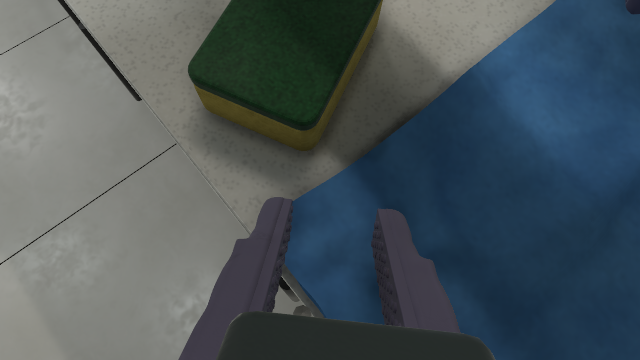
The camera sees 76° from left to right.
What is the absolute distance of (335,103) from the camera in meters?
0.205

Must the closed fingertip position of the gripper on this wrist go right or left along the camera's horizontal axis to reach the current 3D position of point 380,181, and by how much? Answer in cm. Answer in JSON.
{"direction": "right", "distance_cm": 2.4}

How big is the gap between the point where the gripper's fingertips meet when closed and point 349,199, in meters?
0.028

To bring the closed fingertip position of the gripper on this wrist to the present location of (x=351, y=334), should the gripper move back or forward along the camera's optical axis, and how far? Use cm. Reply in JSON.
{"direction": "back", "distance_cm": 12.1}

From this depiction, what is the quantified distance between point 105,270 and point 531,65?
1.124 metres

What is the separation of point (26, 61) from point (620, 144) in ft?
5.068

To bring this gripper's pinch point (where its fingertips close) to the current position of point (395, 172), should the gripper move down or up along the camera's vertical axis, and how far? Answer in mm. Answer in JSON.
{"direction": "up", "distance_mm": 21}

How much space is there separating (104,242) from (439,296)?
1163 mm

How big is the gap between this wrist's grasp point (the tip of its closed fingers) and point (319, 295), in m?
0.034

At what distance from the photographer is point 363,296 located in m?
0.179

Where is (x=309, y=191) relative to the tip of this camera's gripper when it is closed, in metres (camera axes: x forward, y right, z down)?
(0.022, -0.010, -0.012)

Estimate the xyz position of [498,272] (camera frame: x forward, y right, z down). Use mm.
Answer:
(182, 80, 41)

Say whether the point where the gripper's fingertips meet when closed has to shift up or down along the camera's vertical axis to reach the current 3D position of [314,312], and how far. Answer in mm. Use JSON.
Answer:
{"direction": "down", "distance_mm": 42}

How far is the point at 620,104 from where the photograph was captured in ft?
0.708

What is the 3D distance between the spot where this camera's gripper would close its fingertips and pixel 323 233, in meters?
0.020

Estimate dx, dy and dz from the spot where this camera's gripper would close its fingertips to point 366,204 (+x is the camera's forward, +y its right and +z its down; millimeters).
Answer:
(26, 17, -6)

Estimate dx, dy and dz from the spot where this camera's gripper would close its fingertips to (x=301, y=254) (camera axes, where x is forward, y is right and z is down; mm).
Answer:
(14, -14, 16)

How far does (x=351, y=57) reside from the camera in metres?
0.193

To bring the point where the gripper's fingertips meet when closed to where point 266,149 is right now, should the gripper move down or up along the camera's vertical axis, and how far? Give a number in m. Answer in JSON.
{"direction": "up", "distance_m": 0.033}

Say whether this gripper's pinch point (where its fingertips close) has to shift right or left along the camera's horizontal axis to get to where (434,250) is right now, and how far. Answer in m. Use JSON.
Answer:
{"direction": "right", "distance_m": 0.048}
